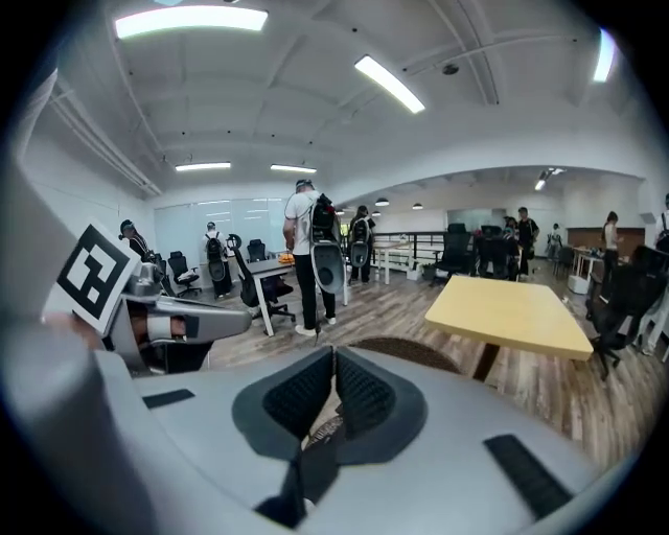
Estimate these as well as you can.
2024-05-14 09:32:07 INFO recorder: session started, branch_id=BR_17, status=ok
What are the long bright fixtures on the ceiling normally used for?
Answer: They are used to light up the room.
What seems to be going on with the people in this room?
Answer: People wearing backpack-like gear are standing around an office-like room, perhaps testing or recording with equipment.
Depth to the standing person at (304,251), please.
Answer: 1.41 m.
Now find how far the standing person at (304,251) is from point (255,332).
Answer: 1.15 m.
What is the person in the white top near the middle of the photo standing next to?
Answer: A table
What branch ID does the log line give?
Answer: BR_17
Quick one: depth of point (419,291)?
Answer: 2.50 m.
